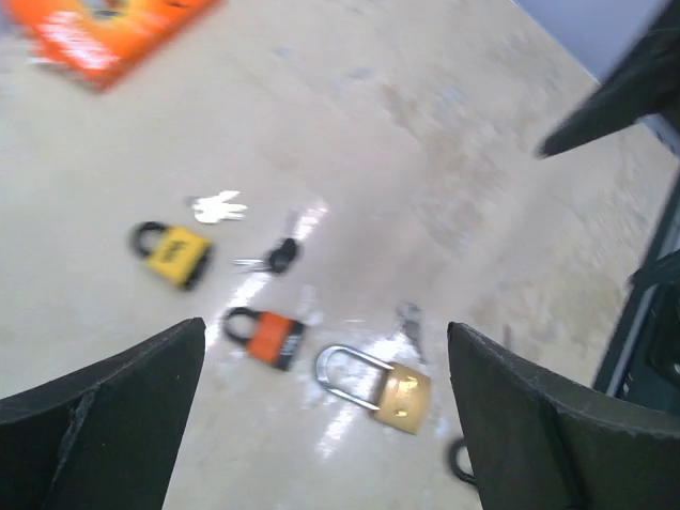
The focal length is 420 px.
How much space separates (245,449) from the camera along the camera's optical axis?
0.36 meters

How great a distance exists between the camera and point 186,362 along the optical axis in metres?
0.13

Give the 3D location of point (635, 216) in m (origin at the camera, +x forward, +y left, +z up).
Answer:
(0.573, -0.415, 0.054)

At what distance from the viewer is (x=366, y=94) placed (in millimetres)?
487

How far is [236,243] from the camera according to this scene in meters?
0.40

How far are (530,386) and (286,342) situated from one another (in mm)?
301

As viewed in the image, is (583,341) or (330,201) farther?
(583,341)

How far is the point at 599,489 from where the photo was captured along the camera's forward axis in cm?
6.0

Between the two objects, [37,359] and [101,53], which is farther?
[101,53]

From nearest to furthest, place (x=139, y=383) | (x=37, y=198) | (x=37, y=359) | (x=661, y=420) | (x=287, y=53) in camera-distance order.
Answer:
(x=661, y=420) → (x=139, y=383) → (x=37, y=359) → (x=37, y=198) → (x=287, y=53)

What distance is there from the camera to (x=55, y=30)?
379 mm

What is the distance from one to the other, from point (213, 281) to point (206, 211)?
0.07 m

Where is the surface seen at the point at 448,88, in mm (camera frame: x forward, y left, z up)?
(527, -138, 212)

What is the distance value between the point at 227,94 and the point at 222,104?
1.3cm

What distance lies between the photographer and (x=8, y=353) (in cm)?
32.9

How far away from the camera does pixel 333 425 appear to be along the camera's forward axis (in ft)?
1.27

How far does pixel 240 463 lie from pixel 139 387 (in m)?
0.30

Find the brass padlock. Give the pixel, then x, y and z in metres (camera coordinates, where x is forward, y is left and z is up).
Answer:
(383, 386), at (0.401, -0.042, -0.127)
